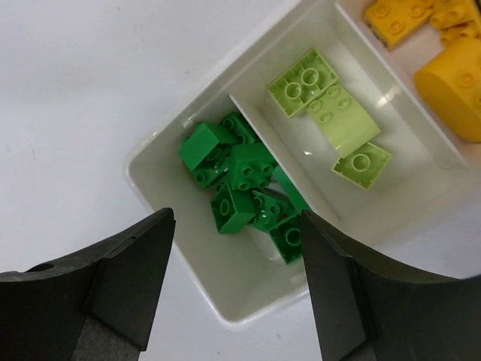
Q1. Is the width of the green-on-lime lego at 304,82 smaller than 2 cm? (Y/N)
A1. N.

Q2. Tell me the move, in the camera's own directions (left/right, up/down, forward/back), that brings the green-on-lime lego at 304,82 to where the square dark green lego at 234,122 is. Report lengths in cm. Positive means left and down and forward.
A2. 5.4, 2.9, 0.6

